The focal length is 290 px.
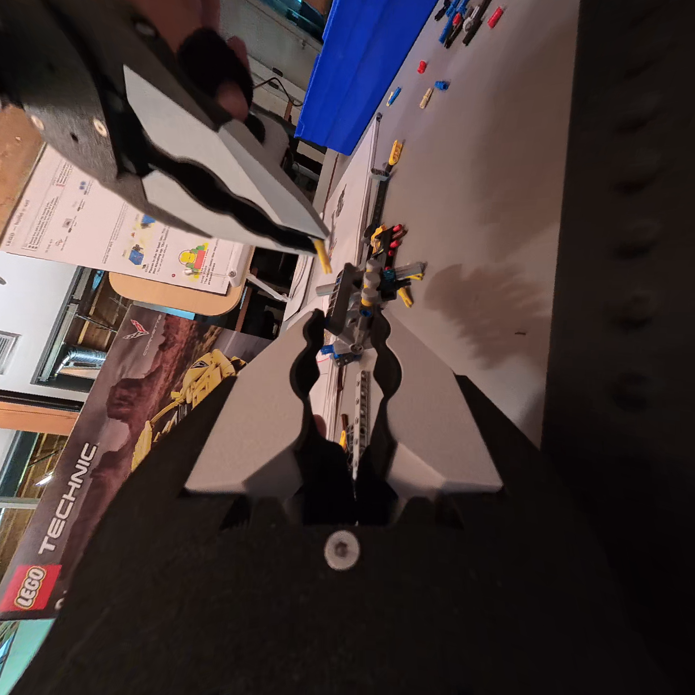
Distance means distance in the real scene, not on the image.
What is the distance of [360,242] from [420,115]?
0.135 metres

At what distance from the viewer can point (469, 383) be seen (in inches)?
3.62

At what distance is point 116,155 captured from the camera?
147 mm

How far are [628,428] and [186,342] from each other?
51.3 cm

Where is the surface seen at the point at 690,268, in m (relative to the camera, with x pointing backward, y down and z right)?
(-0.071, -0.019, 0.084)

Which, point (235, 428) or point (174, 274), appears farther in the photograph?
point (174, 274)

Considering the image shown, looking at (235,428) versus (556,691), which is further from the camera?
(235,428)

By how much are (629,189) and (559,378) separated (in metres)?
0.061

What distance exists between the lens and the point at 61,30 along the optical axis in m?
0.110

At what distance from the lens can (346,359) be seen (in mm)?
265

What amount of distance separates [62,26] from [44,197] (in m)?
0.667

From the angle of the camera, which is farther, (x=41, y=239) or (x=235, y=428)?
(x=41, y=239)

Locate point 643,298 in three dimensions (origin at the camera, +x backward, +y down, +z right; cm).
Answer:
(-7.8, -1.3, 8.0)

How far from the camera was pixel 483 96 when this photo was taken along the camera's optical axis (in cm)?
20.5

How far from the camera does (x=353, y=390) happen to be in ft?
0.883

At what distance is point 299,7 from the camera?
170.26 inches

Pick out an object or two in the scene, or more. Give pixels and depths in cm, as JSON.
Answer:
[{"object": "sheet", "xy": [131, 240], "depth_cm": 53.1}, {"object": "blue bin", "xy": [349, 75], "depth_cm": 41.0}, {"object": "pin", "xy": [324, 257], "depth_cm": 16.5}]

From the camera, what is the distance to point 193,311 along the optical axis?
0.516 metres
